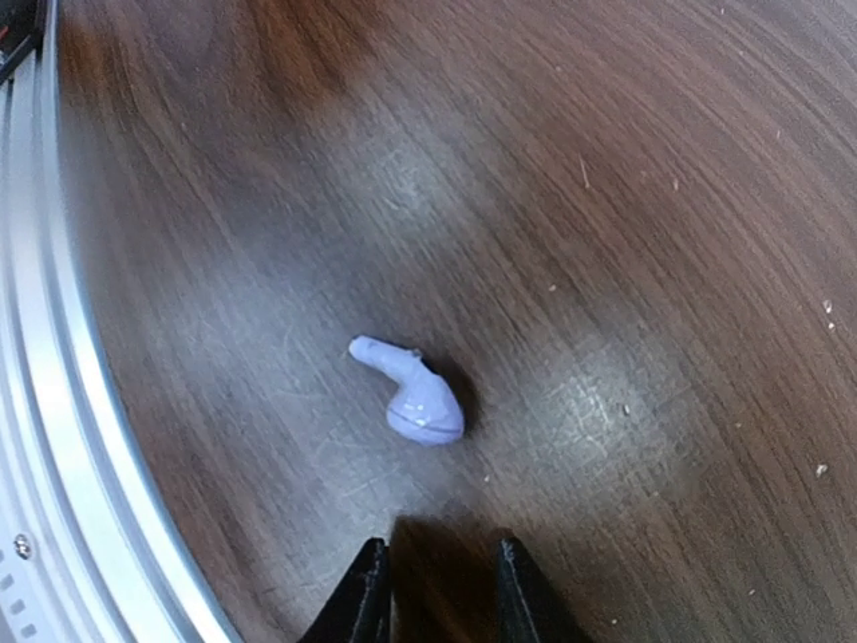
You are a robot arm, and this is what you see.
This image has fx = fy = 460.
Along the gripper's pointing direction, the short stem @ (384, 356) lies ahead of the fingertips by 2.4 centimeters.
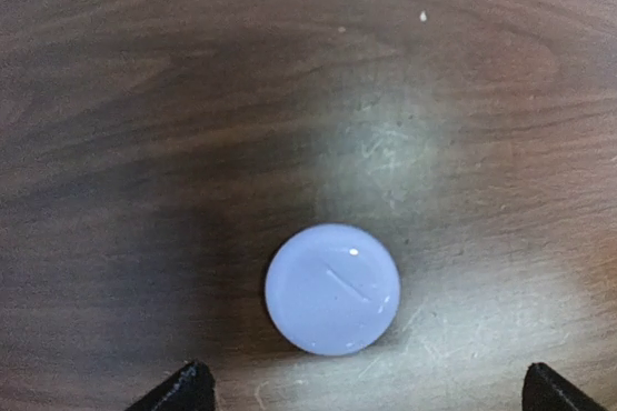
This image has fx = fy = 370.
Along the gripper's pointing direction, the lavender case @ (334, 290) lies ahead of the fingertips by 3.9 centimeters.
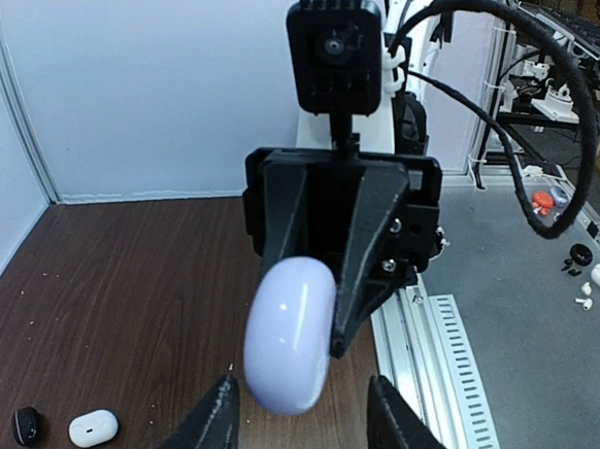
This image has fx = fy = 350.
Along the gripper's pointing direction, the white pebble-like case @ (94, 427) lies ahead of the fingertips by 10.6 centimeters.
